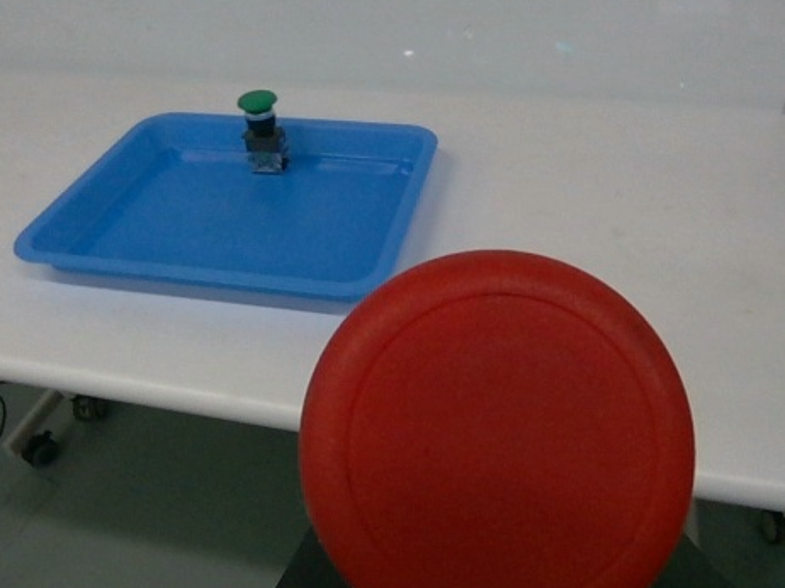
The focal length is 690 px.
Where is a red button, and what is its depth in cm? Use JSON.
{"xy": [496, 452], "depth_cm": 6.3}
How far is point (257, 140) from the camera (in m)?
0.655
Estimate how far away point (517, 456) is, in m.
0.063
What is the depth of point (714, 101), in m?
0.763
